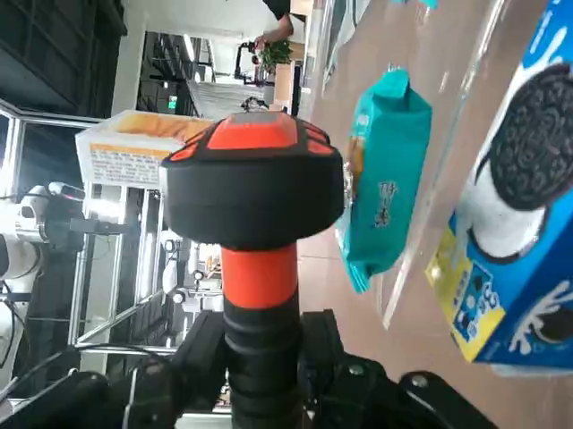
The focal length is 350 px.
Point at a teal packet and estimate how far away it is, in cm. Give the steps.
Pixel: (387, 175)
Opposite edges: (357, 292), (403, 69)
Span in pixels = √((403 - 357)² + (292 - 69)²) = 228 px
Actual span ≈ 12.1 cm
Distance = focal length · actual span / span in pixels = 350 · 12.1 / 228 = 18.6 cm
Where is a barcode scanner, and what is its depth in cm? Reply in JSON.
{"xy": [261, 188], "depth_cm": 8.6}
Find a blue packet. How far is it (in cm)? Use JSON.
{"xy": [519, 214], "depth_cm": 12.6}
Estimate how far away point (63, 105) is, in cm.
445.0
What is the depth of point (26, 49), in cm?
356.3
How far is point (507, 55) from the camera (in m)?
0.262
